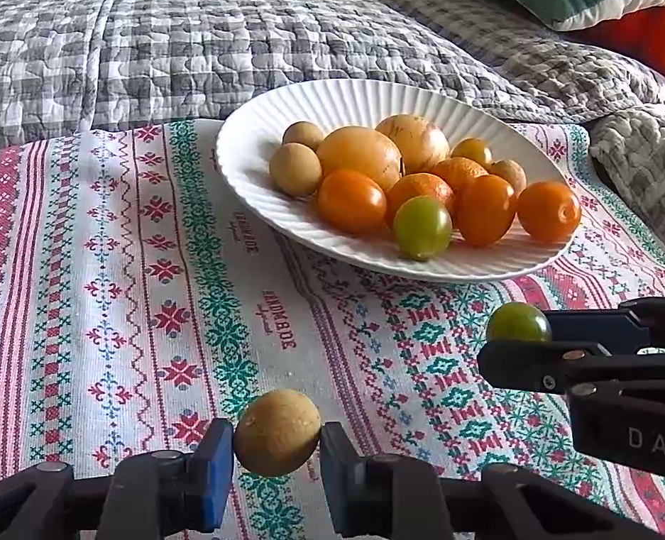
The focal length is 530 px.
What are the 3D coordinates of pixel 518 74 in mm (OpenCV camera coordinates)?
(186, -194, 476)

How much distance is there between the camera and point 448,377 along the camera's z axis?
0.765ft

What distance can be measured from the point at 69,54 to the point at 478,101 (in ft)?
1.027

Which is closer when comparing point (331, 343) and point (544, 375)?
point (544, 375)

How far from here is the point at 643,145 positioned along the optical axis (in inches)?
15.10

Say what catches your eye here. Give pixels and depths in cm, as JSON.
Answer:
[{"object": "patterned cloth", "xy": [22, 323], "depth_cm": 21.4}, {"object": "tan round fruit", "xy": [277, 433], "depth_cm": 14.1}]

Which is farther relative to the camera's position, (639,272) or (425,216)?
(639,272)

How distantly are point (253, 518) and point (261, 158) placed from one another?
0.642 feet

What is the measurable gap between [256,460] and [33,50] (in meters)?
0.347

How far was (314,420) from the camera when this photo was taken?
14.7 cm

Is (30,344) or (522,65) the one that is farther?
(522,65)

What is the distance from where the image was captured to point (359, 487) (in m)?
0.101

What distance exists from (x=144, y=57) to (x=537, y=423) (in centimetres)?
34.9

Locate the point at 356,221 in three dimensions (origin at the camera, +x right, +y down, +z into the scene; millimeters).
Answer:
(12, -24, 260)

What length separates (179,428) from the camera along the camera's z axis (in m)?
0.195

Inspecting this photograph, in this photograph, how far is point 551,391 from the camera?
0.163 meters

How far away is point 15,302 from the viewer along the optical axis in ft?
0.732

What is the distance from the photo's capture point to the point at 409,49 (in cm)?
41.5
